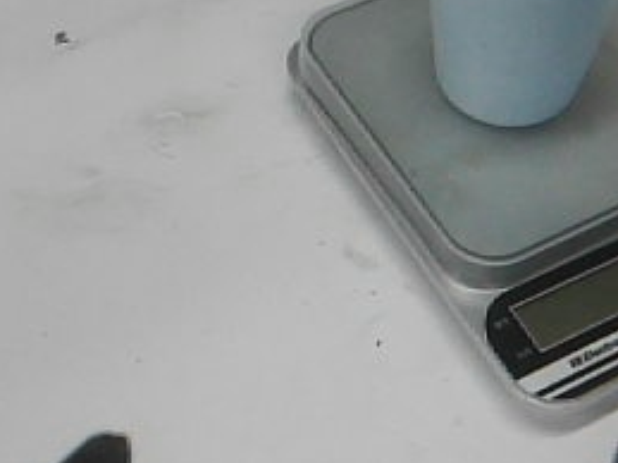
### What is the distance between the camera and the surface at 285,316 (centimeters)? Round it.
44 cm.

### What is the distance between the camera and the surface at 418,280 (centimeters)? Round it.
45 cm.

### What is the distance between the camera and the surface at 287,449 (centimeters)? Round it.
41 cm.

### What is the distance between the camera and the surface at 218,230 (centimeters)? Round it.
47 cm.

